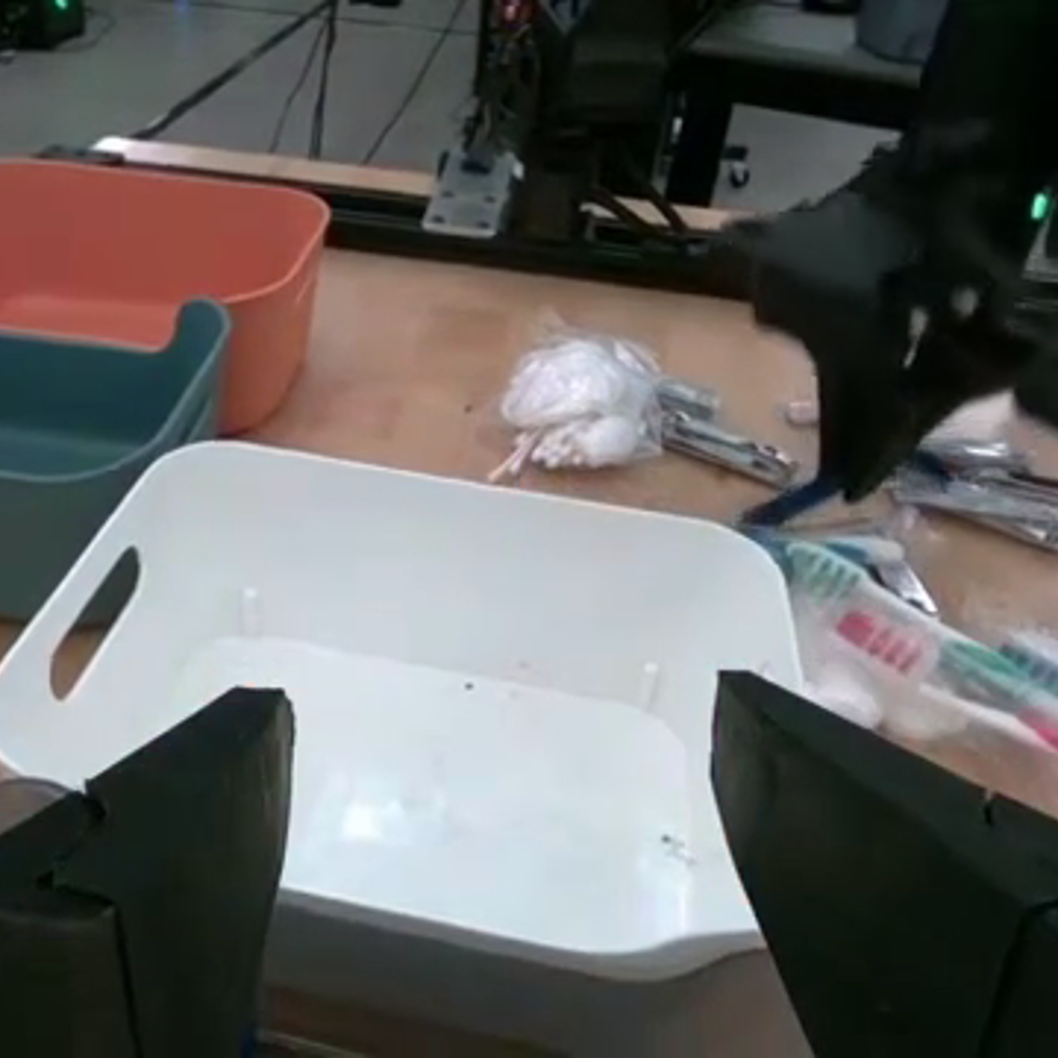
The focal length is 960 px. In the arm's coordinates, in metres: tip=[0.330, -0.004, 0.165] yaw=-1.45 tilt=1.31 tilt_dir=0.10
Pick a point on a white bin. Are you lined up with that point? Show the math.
White bin: pixel (404, 692)
Going straight down, the gripper lands: below the picture
Error right in the picture ≈ -0.001 m
Error up in the picture ≈ 0.164 m
Picture right, in the arm's axes = (cos(yaw), sin(yaw)) = (cos(-1.45), sin(-1.45)) = (0.121, -0.993)
Picture up, in the arm's axes = (-sin(yaw), cos(yaw)) = (0.993, 0.121)
Move = error right × picture right + error up × picture up = -0.001 × (0.121, -0.993) + 0.164 × (0.993, 0.121) = (0.163, 0.021) m
Goal = tip + move = (0.330, -0.004) + (0.163, 0.021) = (0.493, 0.017) m
Length of the move = √(0.163² + 0.021²) = 0.164 m
Lined up (within 0.02 m)? 0.164 ≥ 0.02, so no
